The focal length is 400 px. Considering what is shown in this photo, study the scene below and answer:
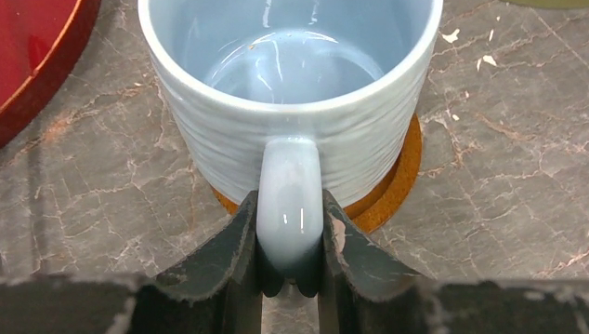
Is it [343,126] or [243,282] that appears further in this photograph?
[343,126]

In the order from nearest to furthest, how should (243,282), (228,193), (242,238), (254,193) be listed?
(243,282)
(242,238)
(254,193)
(228,193)

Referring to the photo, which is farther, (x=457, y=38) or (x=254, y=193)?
(x=457, y=38)

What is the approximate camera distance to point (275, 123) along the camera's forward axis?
0.10m

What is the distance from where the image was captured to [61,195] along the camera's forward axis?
0.695 ft

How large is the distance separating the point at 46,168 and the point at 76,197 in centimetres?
2.6

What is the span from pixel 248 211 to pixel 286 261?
2.0 cm

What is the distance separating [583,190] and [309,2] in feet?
0.52

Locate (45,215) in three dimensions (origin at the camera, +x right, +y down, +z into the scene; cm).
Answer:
(-12.9, 2.5, 20.9)

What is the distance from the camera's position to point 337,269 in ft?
0.27

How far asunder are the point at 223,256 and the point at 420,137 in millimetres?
140

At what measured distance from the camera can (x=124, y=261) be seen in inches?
7.78

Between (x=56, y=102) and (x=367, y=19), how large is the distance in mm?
185

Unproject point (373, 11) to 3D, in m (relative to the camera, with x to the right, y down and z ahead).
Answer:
(0.030, -0.059, 0.149)

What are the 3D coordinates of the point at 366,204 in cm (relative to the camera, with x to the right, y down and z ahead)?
(3.3, 1.7, 18.7)

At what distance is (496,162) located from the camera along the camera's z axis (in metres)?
0.20

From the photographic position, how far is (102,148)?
219 mm

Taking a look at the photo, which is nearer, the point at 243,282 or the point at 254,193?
the point at 243,282

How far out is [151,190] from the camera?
0.21 meters

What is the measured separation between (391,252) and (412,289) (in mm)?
162

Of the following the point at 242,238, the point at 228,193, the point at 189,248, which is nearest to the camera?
the point at 242,238

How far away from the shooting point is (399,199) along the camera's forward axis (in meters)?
0.19

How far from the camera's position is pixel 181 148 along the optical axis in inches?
8.50
